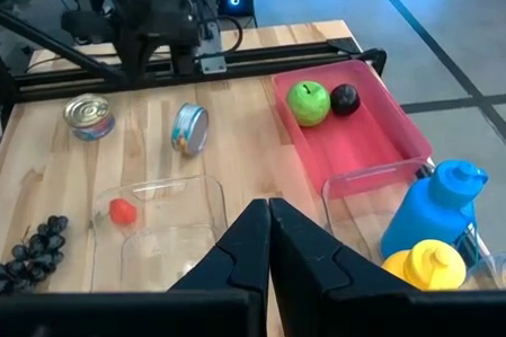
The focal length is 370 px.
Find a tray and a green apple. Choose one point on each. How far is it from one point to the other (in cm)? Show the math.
Tray: pixel (372, 138), depth ≈ 66.9 cm
Green apple: pixel (307, 97), depth ≈ 64.2 cm
Difference across the image ≈ 14.3 cm
Depth difference = 66.9 - 64.2 = 2.7 cm
Distance = √(difference across the image² + depth difference²) = √(14.3² + 2.7²) = 14.6 cm
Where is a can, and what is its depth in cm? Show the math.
Position in the image: (89, 118)
Edge pixels: (79, 95), (99, 137)
Apparent size = √((99 - 79)² + (137 - 95)²) = 47 px
Real size ≈ 9.0 cm
Distance from the camera = focal length · real size / apparent size = 370 · 9.0 / 47 = 70.9 cm
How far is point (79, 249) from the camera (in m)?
0.538
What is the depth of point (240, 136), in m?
0.682
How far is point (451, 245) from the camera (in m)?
0.430
